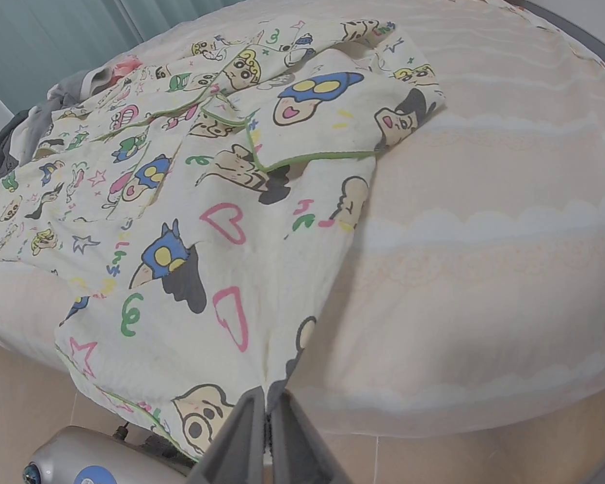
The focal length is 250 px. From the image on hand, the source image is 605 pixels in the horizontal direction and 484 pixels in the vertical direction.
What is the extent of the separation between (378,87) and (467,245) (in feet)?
0.333

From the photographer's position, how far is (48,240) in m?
0.159

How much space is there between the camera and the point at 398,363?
0.311 feet

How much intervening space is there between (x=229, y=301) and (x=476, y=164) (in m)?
0.146

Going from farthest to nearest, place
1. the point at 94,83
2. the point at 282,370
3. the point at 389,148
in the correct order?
1. the point at 94,83
2. the point at 389,148
3. the point at 282,370

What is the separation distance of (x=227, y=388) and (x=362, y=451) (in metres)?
0.491

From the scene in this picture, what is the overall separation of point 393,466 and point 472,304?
484 mm

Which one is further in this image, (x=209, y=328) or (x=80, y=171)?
(x=80, y=171)

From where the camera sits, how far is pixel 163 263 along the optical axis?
114mm

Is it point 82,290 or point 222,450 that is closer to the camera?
point 222,450

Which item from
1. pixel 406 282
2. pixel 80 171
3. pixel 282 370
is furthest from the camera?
pixel 80 171

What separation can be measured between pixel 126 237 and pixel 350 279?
0.450 ft

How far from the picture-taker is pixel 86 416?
1.393ft

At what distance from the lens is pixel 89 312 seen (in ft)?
0.335

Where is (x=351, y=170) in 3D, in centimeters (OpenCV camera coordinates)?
(2.5, -3.5, 12.3)

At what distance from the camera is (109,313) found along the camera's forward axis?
103mm

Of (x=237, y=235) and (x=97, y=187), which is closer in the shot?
(x=237, y=235)

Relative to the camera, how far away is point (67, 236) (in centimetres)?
15.3

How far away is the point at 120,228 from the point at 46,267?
92mm

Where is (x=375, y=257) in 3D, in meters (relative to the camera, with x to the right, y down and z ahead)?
(0.032, 0.007, 0.109)

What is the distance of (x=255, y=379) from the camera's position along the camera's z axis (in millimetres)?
81

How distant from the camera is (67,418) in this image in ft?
1.372

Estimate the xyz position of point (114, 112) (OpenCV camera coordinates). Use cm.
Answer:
(-27.1, -20.2, 28.7)
